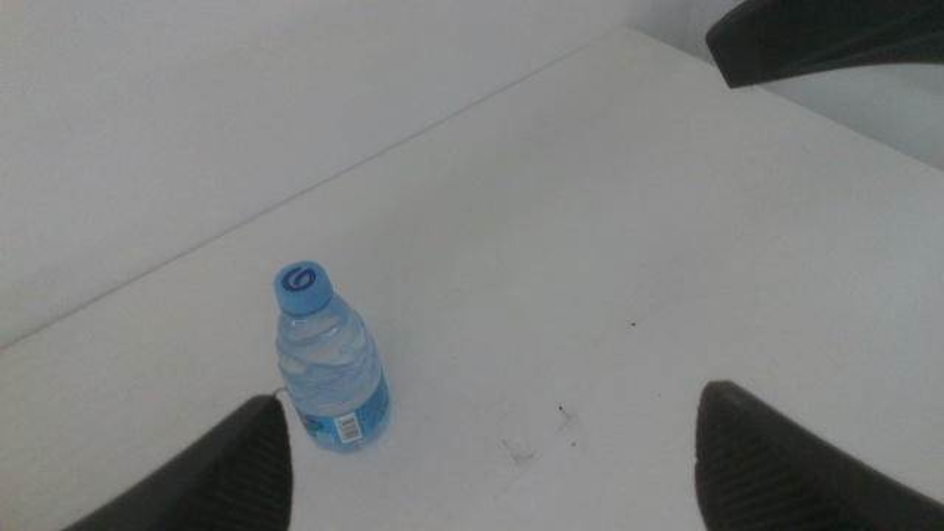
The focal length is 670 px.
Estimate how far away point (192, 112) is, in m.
0.565
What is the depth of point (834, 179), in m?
0.644
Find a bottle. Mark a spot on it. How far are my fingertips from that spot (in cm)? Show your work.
Where the fingertips would meet: pixel (500, 429), depth ≈ 11.9 cm
Bottle: pixel (329, 362), depth ≈ 41.0 cm
Forward = object depth − fingertip depth = 41.0 − 11.9 = 29.1 cm
Right of the fingertips ≈ -9.6 cm
Down from the fingertips ≈ 2.8 cm
Total distance = √(forward² + right² + down²) = √(29.1² + (-9.6)² + 2.8²) = 30.8 cm
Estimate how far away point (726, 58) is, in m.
0.191
